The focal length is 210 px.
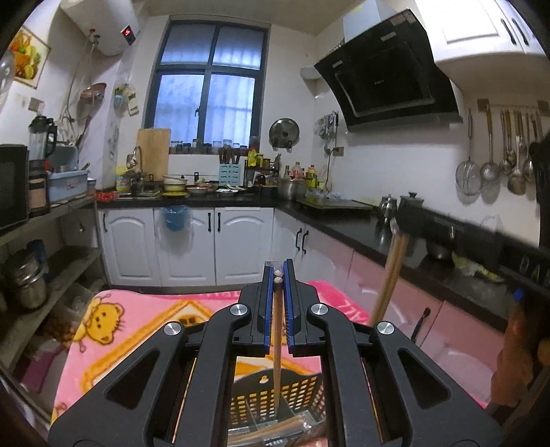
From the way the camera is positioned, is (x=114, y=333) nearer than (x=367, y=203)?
Yes

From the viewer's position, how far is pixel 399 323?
48.8 cm

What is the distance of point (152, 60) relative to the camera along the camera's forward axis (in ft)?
4.353

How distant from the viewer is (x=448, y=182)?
0.771m

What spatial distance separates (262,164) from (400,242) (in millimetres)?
1794

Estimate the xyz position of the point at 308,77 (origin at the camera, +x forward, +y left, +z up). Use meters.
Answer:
(1.786, -0.346, 1.440)

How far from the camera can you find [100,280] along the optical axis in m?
1.051

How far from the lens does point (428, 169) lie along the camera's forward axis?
34.69 inches

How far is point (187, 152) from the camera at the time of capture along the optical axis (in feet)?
5.634

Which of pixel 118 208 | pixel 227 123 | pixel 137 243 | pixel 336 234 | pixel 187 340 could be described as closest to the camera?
pixel 187 340

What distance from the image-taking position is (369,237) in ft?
2.367

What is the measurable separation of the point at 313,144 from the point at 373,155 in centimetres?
79.4

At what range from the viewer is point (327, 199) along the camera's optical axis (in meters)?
1.385

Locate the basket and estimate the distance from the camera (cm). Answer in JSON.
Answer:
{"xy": [303, 392], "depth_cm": 23.0}

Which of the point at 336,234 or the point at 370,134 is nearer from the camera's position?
the point at 336,234

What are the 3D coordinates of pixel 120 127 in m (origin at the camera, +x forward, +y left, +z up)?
(1.387, 1.372, 0.817)

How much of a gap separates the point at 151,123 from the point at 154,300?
175.9cm

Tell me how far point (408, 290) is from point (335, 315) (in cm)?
55.8
